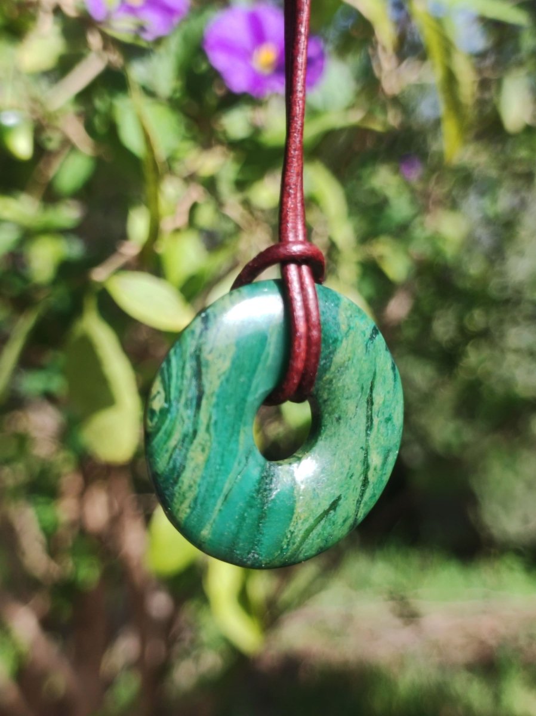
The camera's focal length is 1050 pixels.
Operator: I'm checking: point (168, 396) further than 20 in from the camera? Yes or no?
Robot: no
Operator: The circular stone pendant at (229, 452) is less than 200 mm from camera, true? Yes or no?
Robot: yes
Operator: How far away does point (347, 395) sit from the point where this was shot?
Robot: 16.8 cm
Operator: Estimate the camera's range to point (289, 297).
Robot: 16.1 cm
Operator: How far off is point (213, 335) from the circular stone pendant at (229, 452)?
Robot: 1.8 cm
